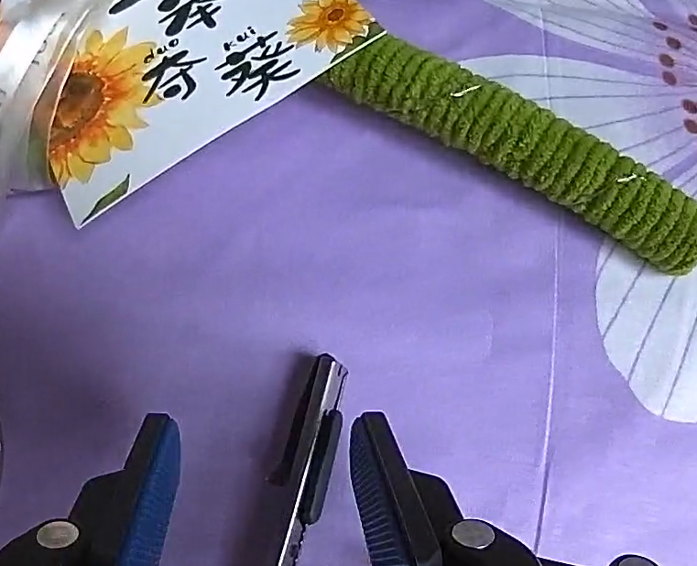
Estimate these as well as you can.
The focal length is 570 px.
**Question:** What's the range from the camera to the surface at (150,59)?
**Answer:** 16.2 centimetres.

**Question:** In the actual world, the surface at (551,331) is how far from the surface at (150,59)?
**Answer:** 14.5 centimetres.

**Question:** Quick one: depth of the surface at (55,77)?
**Answer:** 14.4 centimetres.

**Question:** Looking at this photo, is the surface at (80,505) or the surface at (540,452) farther from where the picture was taken?
**Answer:** The surface at (540,452).

